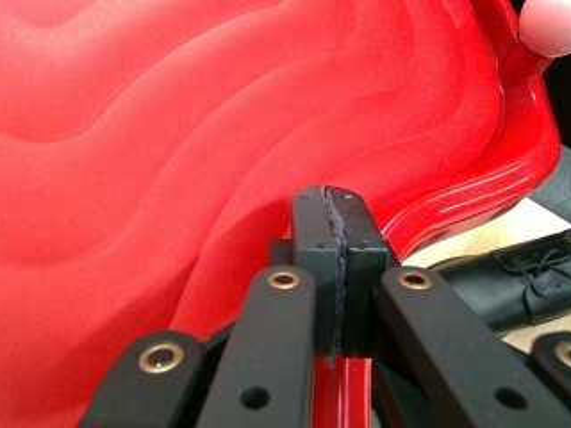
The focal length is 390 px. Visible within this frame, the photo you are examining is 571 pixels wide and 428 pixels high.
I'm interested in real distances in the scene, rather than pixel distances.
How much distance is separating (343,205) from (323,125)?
1.63 inches

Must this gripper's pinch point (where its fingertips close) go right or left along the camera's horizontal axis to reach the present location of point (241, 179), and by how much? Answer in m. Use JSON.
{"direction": "left", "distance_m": 0.023}

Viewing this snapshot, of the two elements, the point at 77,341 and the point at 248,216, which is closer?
the point at 77,341

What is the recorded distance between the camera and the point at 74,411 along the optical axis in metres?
0.09

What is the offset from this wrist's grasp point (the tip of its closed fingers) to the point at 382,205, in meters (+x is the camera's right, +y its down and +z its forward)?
(0.023, -0.005, 0.018)

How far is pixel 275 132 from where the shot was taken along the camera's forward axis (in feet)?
0.39

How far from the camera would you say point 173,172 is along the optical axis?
0.10m

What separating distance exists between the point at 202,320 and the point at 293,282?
38 mm

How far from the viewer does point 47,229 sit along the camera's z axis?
86mm

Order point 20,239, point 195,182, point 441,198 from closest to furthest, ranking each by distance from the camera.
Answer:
point 20,239 < point 195,182 < point 441,198

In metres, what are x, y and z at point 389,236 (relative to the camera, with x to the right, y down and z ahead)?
(0.028, 0.006, 0.105)

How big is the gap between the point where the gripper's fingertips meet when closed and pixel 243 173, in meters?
0.03

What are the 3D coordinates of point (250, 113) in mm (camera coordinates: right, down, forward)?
(-10, -30, 116)

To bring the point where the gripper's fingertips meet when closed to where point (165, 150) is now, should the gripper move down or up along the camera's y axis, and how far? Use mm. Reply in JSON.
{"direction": "up", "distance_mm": 19}

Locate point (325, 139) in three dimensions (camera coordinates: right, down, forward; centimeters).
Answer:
(1.3, -2.4, 12.8)

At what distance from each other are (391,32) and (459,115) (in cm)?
4.3

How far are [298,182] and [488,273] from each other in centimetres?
36.3

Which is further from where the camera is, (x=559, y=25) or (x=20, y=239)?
(x=559, y=25)

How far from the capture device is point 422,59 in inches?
6.00

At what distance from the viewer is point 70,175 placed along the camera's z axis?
0.09 meters

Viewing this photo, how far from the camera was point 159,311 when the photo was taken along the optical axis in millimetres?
98

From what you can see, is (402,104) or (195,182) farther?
(402,104)

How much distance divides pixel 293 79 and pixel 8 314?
0.10 meters

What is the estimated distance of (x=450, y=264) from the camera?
0.44 metres

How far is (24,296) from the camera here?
0.272 feet

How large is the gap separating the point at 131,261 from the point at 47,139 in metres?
0.03

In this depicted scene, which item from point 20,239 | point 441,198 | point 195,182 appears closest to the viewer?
point 20,239
